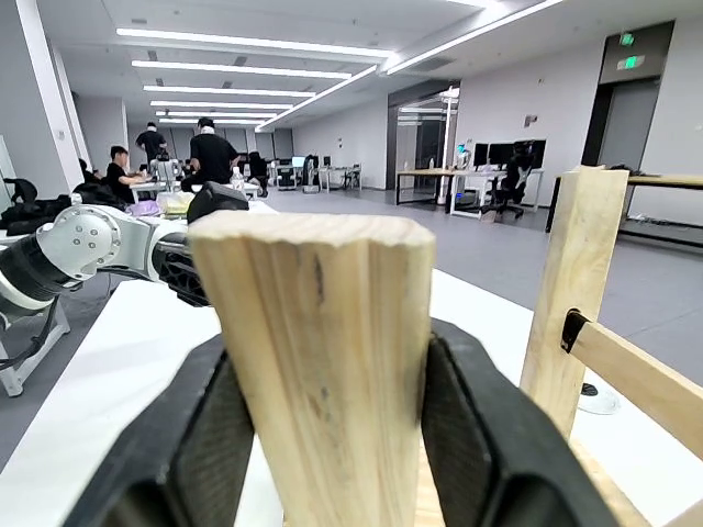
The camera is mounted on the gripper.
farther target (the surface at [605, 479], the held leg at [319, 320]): surface at [605, 479]
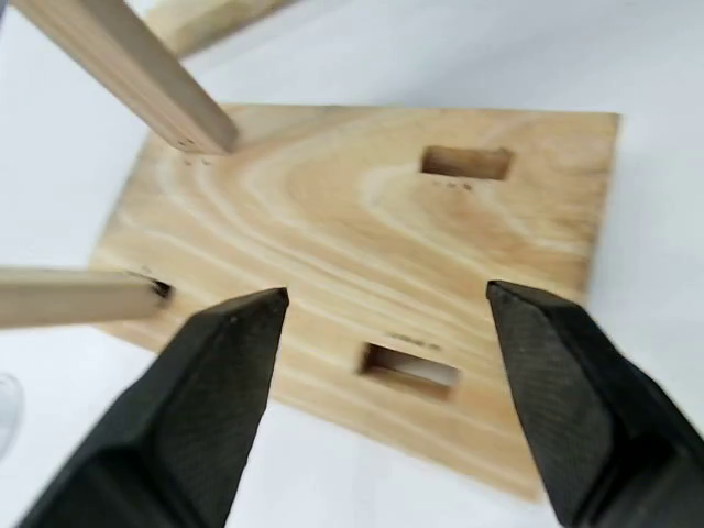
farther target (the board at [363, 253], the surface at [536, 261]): board at [363, 253]
